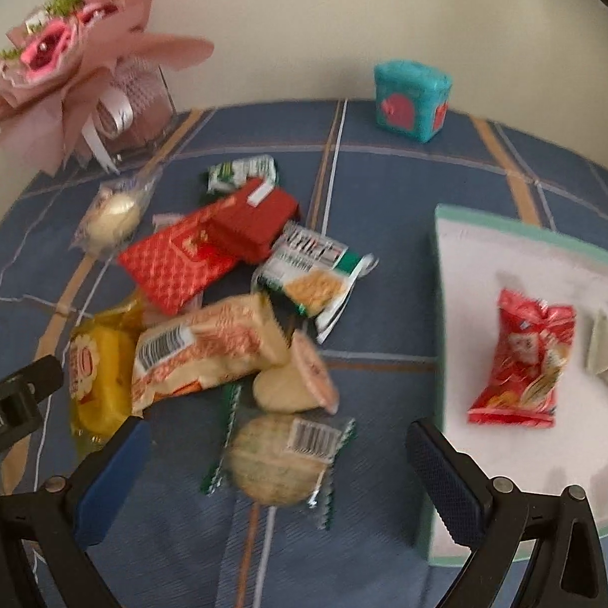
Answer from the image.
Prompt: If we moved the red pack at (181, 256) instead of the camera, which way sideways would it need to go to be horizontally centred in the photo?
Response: Right

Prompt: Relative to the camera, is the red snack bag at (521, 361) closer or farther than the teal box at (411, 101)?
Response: Closer

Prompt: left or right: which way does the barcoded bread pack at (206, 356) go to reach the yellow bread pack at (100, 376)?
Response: Left

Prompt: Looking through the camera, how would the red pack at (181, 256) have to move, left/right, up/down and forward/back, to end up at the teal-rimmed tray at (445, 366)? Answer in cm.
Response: Right: 15.3 cm, down: 6.8 cm, back: 5.2 cm

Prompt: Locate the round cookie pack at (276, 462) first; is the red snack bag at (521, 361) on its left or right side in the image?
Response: Right

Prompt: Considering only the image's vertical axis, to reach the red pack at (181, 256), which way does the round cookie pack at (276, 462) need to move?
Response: Up

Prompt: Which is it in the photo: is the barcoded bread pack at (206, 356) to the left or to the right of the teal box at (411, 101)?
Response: Left

